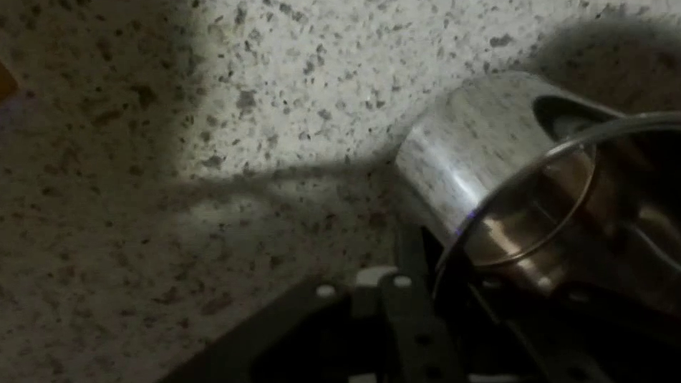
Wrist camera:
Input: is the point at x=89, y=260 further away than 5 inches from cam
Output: Yes.
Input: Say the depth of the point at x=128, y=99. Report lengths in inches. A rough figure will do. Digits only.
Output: 8
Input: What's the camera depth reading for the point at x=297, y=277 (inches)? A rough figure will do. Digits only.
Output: 10
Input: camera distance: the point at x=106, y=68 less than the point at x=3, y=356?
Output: Yes.
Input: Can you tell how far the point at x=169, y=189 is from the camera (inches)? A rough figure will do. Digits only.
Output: 9
